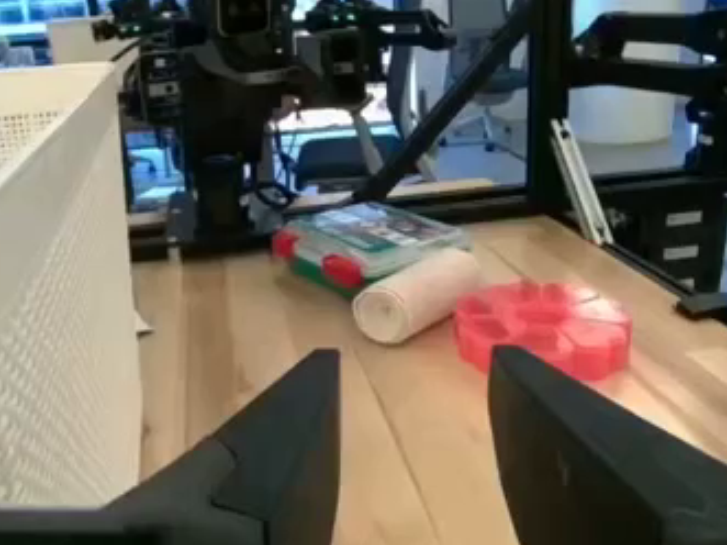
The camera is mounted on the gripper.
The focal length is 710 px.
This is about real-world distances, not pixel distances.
Q: What's the as-the-crow-flies distance from point 635,113 to point 407,229?
A: 167.3 inches
Q: Can you see whether point 635,113 or point 666,488 is farther from the camera?
A: Point 635,113
Q: Point 205,372 closer than point 407,229? Answer yes or no.
A: Yes
Q: depth of point 381,508
A: 14.4 inches
Q: Find which of point 163,392 and point 457,462 lies farther from the camera.
A: Point 163,392
Q: For the log: distance between point 666,488 and point 163,392?
A: 17.9 inches
Q: How distant is point 457,462 from point 205,372?
A: 8.0 inches
